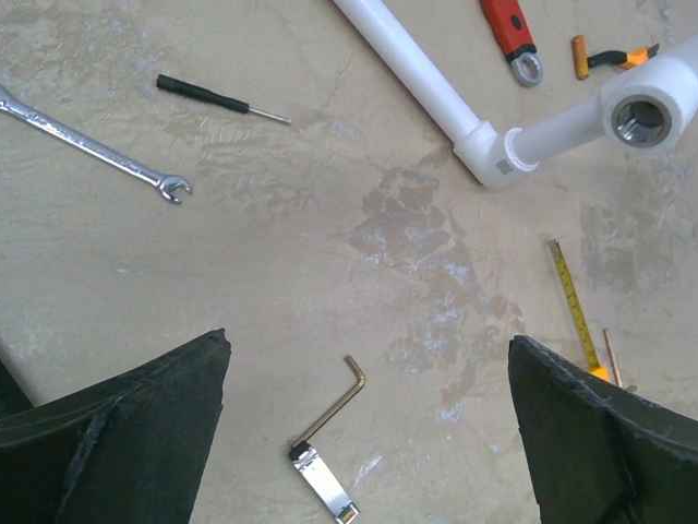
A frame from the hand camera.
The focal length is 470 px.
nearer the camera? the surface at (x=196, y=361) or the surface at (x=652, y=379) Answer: the surface at (x=196, y=361)
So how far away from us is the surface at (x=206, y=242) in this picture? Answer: 28.1 cm
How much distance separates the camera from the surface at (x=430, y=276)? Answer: 33.6 cm
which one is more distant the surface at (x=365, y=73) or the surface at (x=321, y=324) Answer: the surface at (x=365, y=73)
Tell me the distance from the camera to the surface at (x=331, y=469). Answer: 28.6 cm
